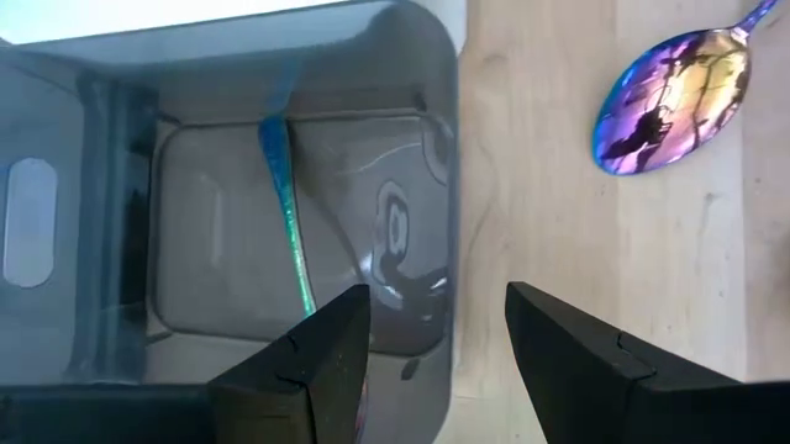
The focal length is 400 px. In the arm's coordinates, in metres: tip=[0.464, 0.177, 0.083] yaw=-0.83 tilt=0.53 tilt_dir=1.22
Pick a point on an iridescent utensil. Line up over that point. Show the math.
Iridescent utensil: pixel (286, 211)
Where the gripper would land: (465, 285)
Offset right in the picture ≈ -0.090 m
Offset up in the picture ≈ 0.038 m
Picture right, in the arm's axes = (cos(yaw), sin(yaw)) = (cos(-0.83), sin(-0.83)) = (0.675, -0.738)
Picture up, in the arm's axes = (-sin(yaw), cos(yaw)) = (0.738, 0.675)
Move = offset right × picture right + offset up × picture up = -0.090 × (0.675, -0.738) + 0.038 × (0.738, 0.675) = (-0.033, 0.092) m
Target = tip + move = (0.464, 0.177) + (-0.033, 0.092) = (0.431, 0.269) m
Length of the move = √((-0.033)² + 0.092²) = 0.098 m
Lined up already (within 0.02 m)? 0.098 ≥ 0.02, so no
